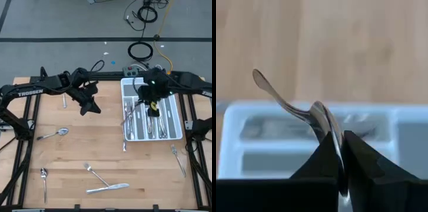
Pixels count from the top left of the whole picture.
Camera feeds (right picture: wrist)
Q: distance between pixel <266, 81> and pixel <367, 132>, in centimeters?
Roughly 19.8cm

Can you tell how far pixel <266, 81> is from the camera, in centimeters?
Roughly 34.0cm

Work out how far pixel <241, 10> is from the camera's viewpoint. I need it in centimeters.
Roughly 37.0cm

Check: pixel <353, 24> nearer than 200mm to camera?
Nope

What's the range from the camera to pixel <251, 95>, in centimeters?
Roughly 33.6cm

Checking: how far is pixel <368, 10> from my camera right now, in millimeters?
Roughly 406mm

